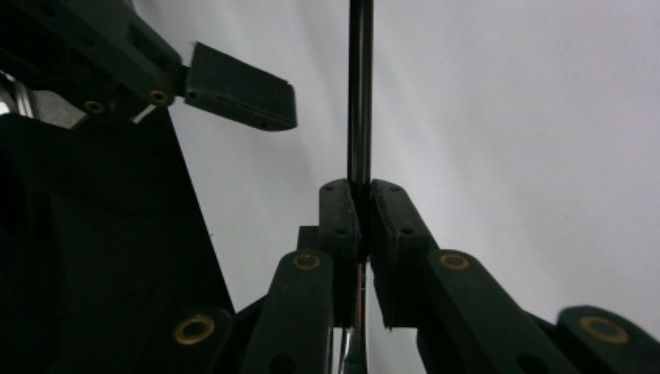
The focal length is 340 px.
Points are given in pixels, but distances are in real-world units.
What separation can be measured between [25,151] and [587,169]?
38.0 centimetres

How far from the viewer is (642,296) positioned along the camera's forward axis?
16.9cm

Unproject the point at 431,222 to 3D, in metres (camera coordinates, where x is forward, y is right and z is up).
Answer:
(0.192, 0.058, -0.020)

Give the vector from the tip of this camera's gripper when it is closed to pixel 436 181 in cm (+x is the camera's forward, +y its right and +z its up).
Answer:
(8.1, 5.2, 0.9)

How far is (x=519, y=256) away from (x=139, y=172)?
282 mm

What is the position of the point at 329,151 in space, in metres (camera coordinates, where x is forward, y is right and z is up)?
(0.207, 0.000, 0.021)

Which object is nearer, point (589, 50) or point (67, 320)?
point (589, 50)

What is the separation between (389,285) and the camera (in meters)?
0.07

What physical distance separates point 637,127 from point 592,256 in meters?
0.07

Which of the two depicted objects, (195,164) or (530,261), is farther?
(195,164)

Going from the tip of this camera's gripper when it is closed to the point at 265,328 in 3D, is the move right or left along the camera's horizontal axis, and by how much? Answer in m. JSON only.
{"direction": "left", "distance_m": 0.019}

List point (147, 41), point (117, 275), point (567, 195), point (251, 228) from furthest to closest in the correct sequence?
point (117, 275) > point (251, 228) > point (567, 195) > point (147, 41)

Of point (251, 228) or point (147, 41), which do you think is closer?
point (147, 41)

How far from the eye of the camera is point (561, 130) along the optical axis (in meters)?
0.18

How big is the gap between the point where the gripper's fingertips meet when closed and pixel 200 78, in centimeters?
6.8

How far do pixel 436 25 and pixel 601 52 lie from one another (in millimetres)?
87

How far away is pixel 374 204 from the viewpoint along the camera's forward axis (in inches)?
3.51

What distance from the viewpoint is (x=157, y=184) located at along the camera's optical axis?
0.911 feet

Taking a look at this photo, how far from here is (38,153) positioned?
0.26 m

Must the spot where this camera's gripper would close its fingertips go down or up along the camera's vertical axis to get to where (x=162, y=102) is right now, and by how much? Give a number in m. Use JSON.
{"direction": "up", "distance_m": 0.034}

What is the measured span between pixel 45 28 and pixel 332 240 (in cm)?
10.3

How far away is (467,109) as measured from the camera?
7.54 inches

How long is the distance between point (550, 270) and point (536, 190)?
4.3 cm

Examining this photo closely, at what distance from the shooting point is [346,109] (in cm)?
20.6

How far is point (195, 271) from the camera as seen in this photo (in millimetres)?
262

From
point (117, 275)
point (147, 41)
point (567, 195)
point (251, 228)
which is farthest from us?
point (117, 275)

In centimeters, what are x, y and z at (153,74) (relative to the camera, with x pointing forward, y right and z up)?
(10.3, -5.4, 3.4)
